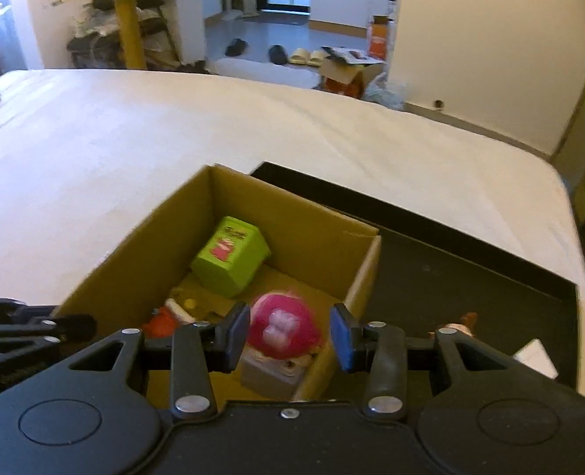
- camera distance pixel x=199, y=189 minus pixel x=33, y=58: -2.7 ft
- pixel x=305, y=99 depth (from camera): 1.8 ft
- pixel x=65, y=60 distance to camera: 3.9 ft
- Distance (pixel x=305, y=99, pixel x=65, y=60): 5.0 ft
